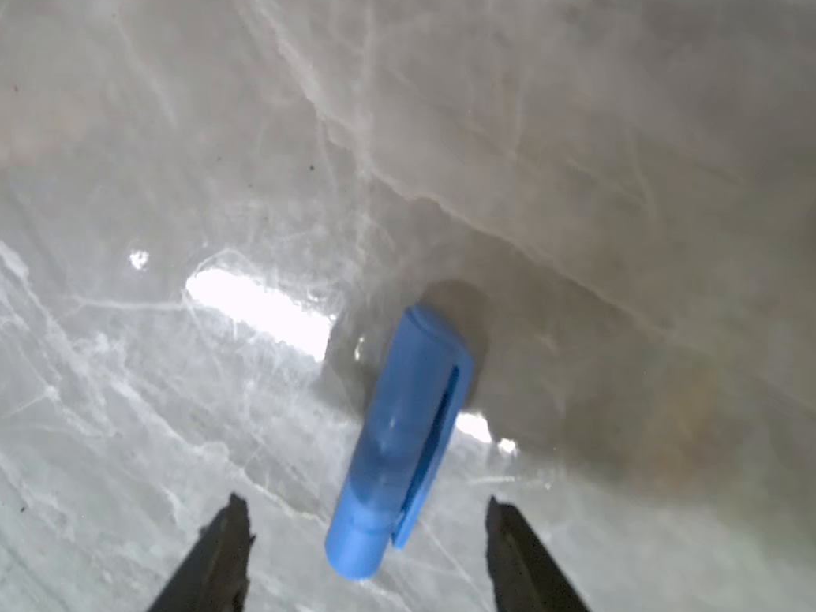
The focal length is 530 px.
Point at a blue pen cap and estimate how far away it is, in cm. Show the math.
Pixel: (429, 365)
Edges: (357, 579), (445, 321)
Size in pixels = √((445 - 357)² + (579 - 321)²) = 273 px
Actual size ≈ 5.6 cm
Distance from the camera = focal length · actual size / size in pixels = 530 · 5.6 / 273 = 10.9 cm
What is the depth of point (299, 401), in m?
0.121
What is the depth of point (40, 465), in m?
0.144
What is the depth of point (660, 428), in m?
0.103
